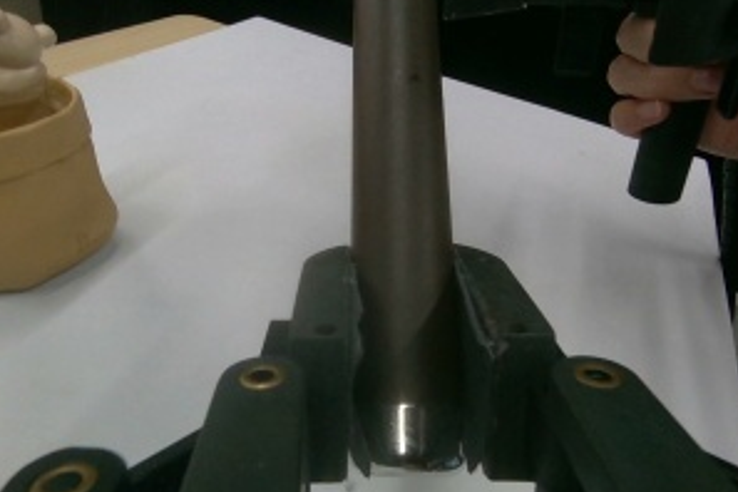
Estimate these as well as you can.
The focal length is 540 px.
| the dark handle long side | 48 millimeters |
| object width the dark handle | 24 millimeters |
